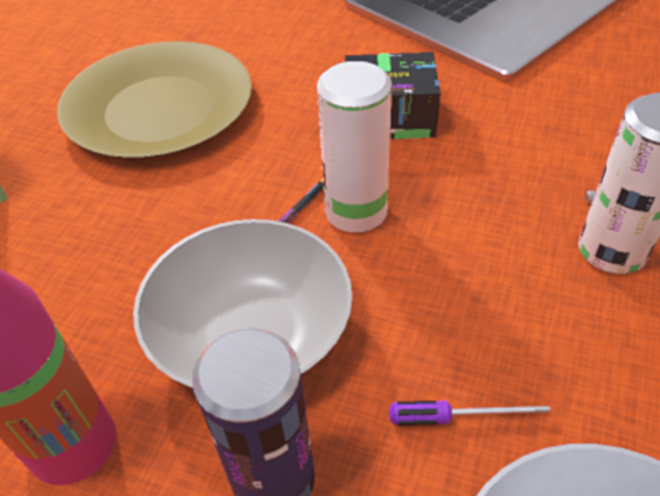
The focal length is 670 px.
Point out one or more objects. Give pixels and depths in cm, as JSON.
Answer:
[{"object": "screwdriver", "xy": [443, 412], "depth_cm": 43.2}, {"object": "can", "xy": [257, 419], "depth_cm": 30.8}]

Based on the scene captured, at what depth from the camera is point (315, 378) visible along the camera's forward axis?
1.542ft

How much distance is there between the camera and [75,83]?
27.48 inches

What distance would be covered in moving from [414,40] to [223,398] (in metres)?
0.562

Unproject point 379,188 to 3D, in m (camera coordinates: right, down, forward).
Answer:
(0.040, -0.046, 0.533)

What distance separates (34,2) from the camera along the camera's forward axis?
86.0 cm

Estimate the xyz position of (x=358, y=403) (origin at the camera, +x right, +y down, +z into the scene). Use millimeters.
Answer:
(20, 107, 455)

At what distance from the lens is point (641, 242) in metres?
0.491

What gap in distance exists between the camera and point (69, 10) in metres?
0.842

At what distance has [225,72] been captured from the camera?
71.0 cm

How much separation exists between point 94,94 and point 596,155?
19.68 inches

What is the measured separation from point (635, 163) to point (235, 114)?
36.4 centimetres

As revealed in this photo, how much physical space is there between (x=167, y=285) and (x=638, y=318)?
0.351 meters

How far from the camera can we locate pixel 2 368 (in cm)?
32.9

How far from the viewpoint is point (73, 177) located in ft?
2.060
